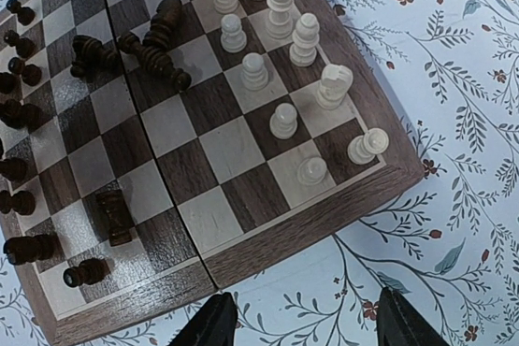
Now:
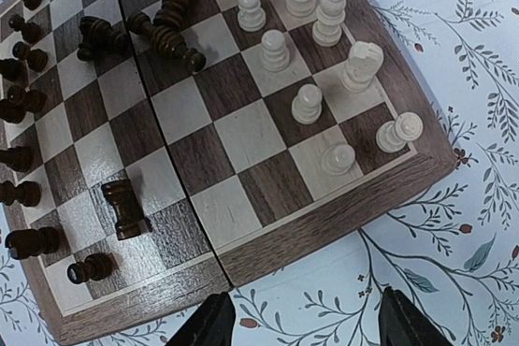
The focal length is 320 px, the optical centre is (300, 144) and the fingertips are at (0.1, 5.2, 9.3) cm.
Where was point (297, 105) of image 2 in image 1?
[275, 122]
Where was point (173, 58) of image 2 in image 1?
[161, 77]
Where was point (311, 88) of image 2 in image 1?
[287, 107]
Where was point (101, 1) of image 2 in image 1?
[92, 20]
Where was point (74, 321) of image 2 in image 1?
[67, 324]
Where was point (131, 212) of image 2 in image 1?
[122, 220]
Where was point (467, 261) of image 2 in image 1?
[437, 264]
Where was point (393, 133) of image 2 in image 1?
[361, 147]
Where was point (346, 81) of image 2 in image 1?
[320, 99]
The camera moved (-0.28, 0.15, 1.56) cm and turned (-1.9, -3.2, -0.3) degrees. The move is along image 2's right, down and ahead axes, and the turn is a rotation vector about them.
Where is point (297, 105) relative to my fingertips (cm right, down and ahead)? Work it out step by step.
In image 1: (275, 122)
Lens distortion: small
Without the rotation = (275, 122) rotated by (1.9, 3.2, 0.3) degrees = (293, 111)
Shift in y = 111 - 105 = 6 px, too small to triangulate
Depth ≈ 15.8 cm
Right of the camera = (x - centre x) * depth / focal length = (297 - 300) * 15.8 / 320 = -0.1 cm
Down from the camera = (y - centre y) * depth / focal length = (105 - 144) * 15.8 / 320 = -1.9 cm
From the fingertips = (right, down, depth) - fingertips = (-0.1, -1.9, 15.8) - (0.1, 5.2, 9.3) = (-0.2, -7.1, 6.5) cm
Between the fingers? no
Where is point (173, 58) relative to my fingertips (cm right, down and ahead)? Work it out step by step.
In image 1: (161, 77)
Lens distortion: too large to triangulate
Depth ≈ 16.3 cm
Right of the camera ≈ -7.1 cm
Down from the camera ≈ -4.8 cm
From the fingertips = (right, down, depth) - fingertips = (-7.1, -4.8, 16.3) - (0.1, 5.2, 9.3) = (-7.2, -10.0, 7.0) cm
Between the fingers? no
